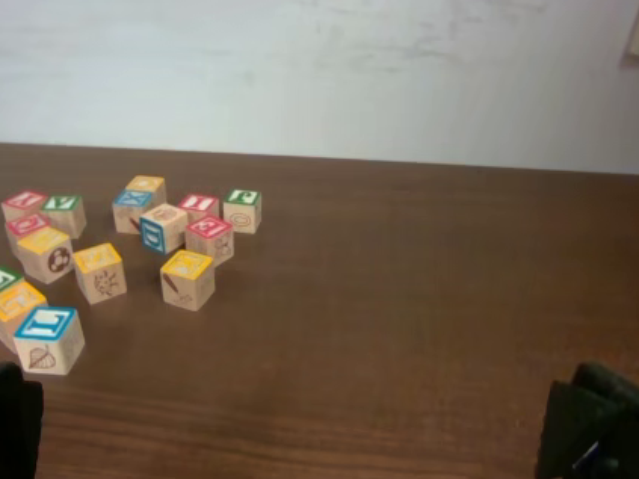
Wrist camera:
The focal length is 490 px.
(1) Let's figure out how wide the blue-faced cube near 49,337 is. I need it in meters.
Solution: 0.043 m
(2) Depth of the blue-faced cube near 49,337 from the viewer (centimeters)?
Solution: 30.0 cm
